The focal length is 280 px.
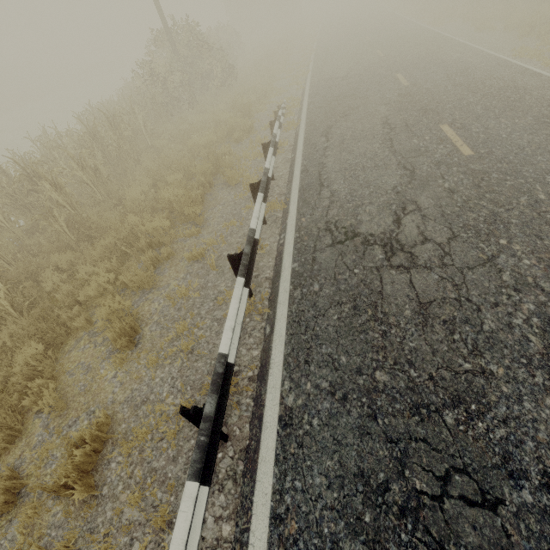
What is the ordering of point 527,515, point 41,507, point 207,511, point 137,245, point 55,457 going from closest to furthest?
point 527,515 → point 207,511 → point 41,507 → point 55,457 → point 137,245

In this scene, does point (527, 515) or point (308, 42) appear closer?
point (527, 515)

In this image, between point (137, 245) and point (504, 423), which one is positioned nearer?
point (504, 423)

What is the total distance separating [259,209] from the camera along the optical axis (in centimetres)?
448

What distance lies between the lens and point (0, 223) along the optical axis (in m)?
7.44

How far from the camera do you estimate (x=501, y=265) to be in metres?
3.63

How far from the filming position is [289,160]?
310 inches

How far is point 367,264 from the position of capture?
419 centimetres

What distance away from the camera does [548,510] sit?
80.4 inches

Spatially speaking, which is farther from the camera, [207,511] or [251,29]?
[251,29]

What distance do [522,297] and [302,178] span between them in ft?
15.9

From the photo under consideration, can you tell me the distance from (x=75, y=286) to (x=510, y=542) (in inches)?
271

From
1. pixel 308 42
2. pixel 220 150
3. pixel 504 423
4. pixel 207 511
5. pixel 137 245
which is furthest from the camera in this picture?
pixel 308 42

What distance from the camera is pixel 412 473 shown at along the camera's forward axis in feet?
7.80

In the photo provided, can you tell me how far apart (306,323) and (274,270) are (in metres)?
1.35

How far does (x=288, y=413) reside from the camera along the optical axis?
2982 millimetres

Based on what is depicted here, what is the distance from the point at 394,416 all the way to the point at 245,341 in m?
2.05

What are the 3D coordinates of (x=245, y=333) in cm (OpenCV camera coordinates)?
(-43, 85, 403)

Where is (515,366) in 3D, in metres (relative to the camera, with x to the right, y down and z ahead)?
(2.41, 0.92, 2.76)

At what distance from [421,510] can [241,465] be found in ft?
5.41

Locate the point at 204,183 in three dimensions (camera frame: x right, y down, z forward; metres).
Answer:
(-1.90, -2.49, 7.48)

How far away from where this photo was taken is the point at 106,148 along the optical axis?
391 inches
